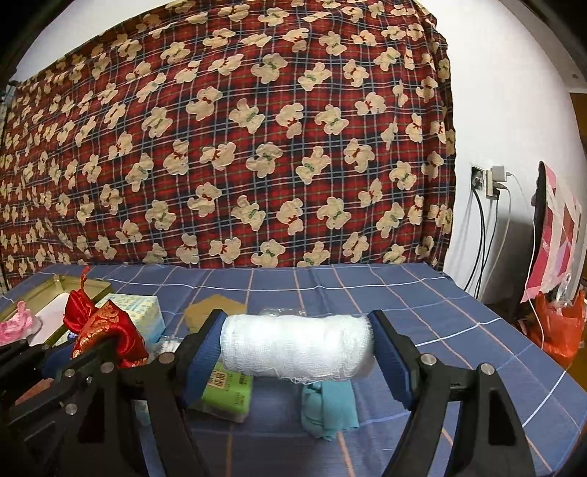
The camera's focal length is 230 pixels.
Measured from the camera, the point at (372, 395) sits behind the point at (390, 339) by 9.4 cm.
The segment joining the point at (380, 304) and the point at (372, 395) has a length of 19.6 cm.
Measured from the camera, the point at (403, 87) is 40.8 cm away.
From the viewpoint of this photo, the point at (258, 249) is 50.0 cm away.
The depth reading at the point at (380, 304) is 35.5 cm.
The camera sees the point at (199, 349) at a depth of 8.0 cm.
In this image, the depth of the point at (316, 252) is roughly 51.7 cm.
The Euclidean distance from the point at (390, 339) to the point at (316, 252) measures 43.4 cm.
